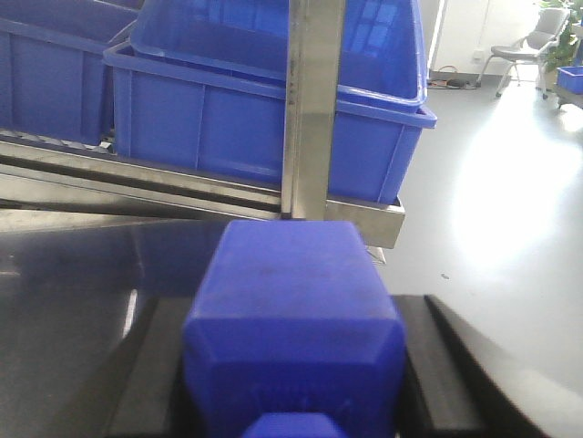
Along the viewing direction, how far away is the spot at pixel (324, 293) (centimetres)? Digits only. 9.0
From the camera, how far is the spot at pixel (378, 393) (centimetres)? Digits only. 8.0
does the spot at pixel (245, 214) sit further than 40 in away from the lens No.
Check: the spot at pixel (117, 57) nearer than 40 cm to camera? No.
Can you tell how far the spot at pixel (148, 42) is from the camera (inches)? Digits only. 25.6
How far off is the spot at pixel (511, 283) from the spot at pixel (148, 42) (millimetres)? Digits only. 1559
